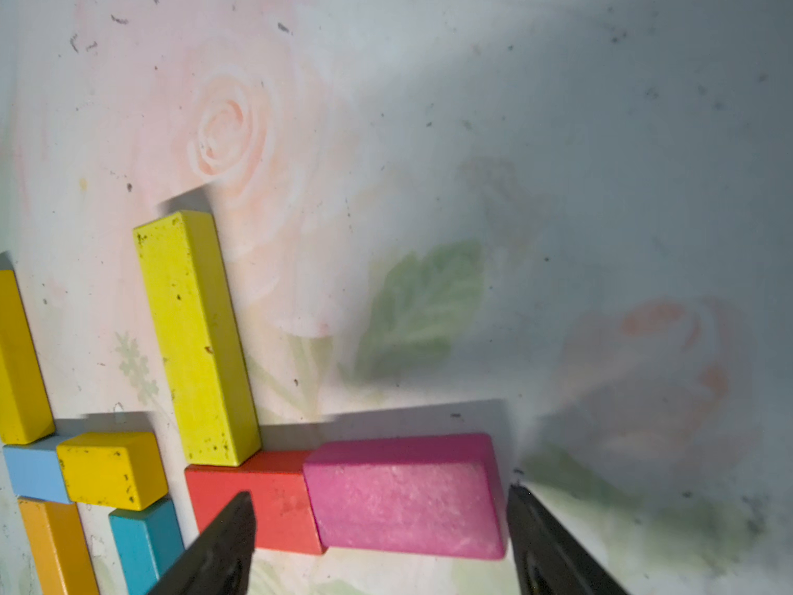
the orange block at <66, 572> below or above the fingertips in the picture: Below.
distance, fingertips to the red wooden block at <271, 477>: 4.5 centimeters.
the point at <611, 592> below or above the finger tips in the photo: Below.
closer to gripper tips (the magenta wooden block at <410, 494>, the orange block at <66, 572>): The magenta wooden block.
